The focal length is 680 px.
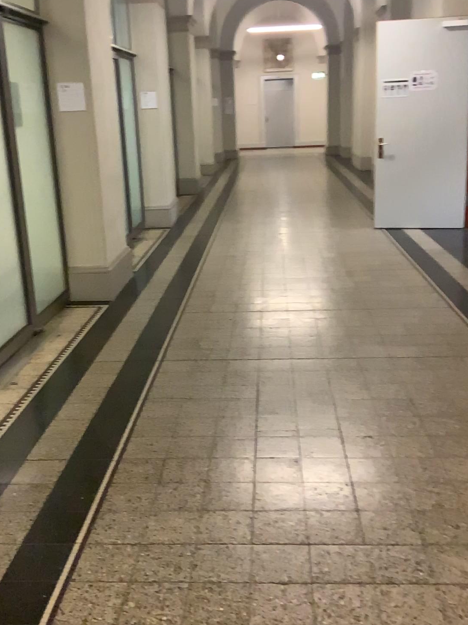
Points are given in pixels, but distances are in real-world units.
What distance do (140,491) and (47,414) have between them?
0.94 metres

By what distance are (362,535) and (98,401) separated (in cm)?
171

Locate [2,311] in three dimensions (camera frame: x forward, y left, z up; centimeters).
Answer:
(431, 147, 1)

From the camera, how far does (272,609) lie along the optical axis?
7.09ft

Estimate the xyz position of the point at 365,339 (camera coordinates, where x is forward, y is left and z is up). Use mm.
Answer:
(4419, -847, -176)

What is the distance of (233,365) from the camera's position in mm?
4095

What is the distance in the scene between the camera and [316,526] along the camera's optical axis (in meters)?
2.56

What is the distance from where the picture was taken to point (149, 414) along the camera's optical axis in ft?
11.5

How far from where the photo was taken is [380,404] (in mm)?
3519

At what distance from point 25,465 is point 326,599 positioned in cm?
150

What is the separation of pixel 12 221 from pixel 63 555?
2.64 meters

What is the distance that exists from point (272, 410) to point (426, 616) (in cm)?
151

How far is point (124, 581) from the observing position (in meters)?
2.30

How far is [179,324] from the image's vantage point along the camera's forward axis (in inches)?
192

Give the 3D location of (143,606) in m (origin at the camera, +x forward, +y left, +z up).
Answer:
(2.19, 0.28, -0.92)

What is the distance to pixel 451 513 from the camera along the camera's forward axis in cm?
260

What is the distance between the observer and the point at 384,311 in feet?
16.3
